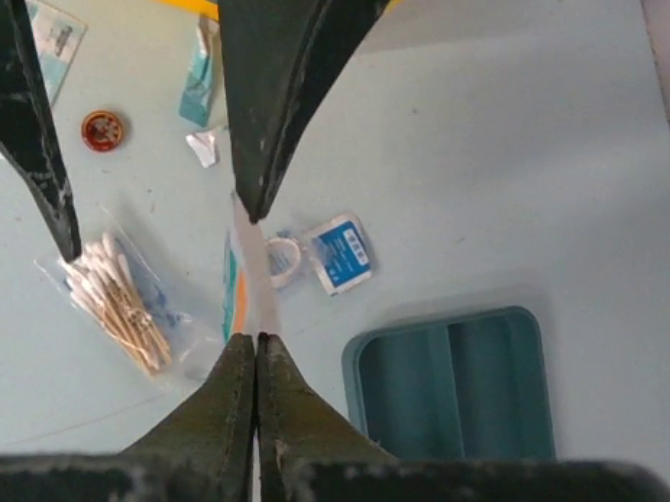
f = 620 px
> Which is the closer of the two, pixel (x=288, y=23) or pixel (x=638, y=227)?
pixel (x=288, y=23)
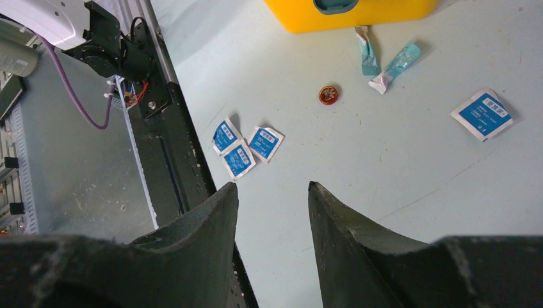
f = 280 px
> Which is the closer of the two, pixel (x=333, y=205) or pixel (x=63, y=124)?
pixel (x=333, y=205)
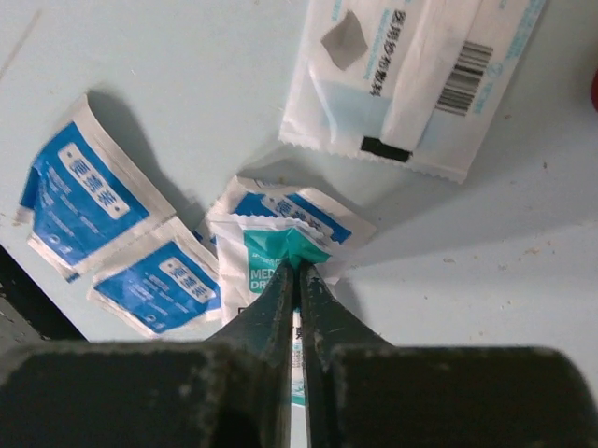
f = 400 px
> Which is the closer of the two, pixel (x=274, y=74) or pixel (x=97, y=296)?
pixel (x=274, y=74)
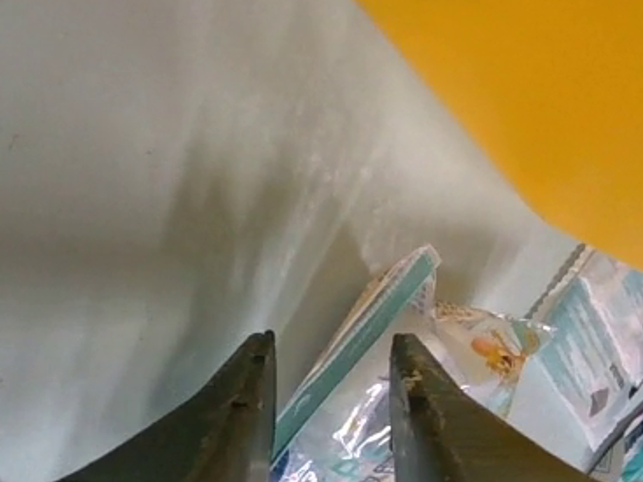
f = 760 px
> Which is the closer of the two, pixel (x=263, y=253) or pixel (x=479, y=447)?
pixel (x=479, y=447)
